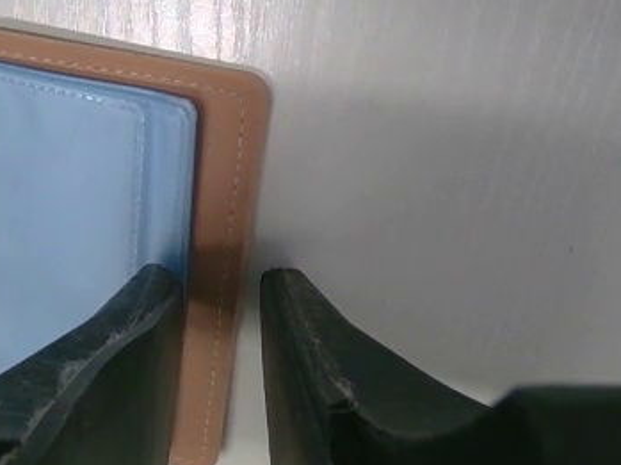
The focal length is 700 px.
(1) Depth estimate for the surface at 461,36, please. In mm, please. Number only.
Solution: 120
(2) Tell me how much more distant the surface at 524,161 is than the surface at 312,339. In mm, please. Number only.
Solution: 30
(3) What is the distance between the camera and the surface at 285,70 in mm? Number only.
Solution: 128
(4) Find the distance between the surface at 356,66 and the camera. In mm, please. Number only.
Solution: 126
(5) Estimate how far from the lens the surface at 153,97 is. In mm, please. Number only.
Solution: 129
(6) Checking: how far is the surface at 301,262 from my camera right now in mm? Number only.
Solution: 148
